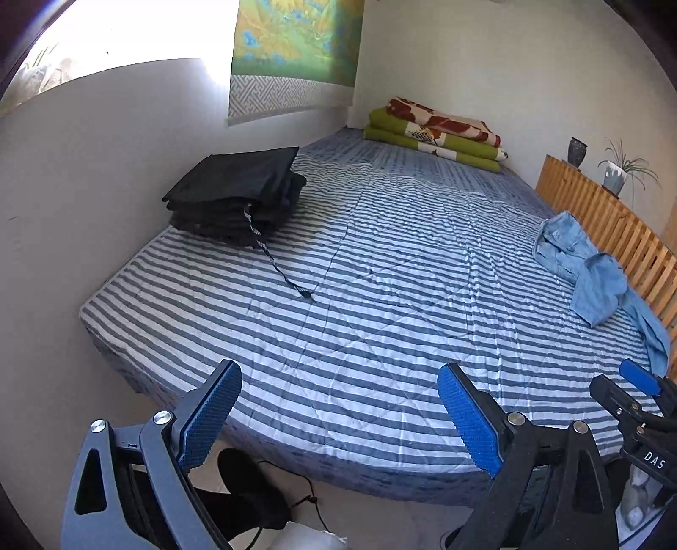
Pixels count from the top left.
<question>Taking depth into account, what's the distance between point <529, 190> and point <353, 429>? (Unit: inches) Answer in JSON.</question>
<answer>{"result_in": 69.2}</answer>
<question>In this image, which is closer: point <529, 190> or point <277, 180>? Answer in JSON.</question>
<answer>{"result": "point <277, 180>"}</answer>
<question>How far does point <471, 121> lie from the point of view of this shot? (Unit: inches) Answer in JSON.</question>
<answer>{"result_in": 59.5}</answer>
